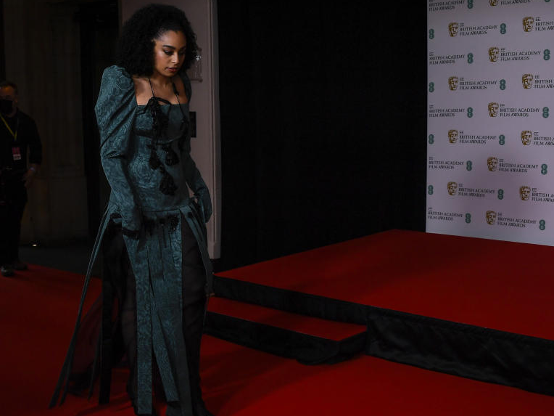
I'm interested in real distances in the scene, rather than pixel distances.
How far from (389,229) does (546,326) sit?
2.24 metres

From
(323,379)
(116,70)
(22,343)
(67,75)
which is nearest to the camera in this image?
(116,70)

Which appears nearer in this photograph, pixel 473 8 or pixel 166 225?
pixel 166 225

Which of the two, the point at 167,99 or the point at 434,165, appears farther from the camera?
the point at 434,165

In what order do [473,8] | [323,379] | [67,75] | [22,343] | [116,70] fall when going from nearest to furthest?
[116,70] < [323,379] < [22,343] < [473,8] < [67,75]

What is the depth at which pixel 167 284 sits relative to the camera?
269cm

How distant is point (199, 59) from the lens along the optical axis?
18.3 ft

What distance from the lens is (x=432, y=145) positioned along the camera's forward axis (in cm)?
507

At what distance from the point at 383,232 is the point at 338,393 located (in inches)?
92.4

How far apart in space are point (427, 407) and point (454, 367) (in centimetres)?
42

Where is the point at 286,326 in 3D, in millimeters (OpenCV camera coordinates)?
(49, 588, 3568)

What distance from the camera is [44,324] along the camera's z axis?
4189 mm

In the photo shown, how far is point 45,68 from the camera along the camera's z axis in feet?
23.5

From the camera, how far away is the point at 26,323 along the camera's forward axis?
421 cm

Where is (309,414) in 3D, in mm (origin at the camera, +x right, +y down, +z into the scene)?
(127, 809, 2815)

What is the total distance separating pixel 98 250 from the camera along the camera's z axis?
9.08 ft

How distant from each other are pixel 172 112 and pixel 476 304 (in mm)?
1747

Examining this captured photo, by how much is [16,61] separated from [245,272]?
4.10 metres

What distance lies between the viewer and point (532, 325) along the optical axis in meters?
3.10

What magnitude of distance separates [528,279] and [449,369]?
910 millimetres

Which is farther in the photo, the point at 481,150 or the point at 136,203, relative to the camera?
the point at 481,150

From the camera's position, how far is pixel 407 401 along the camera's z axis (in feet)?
9.58

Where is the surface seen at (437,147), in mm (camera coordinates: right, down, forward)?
(1131, -424, 5042)
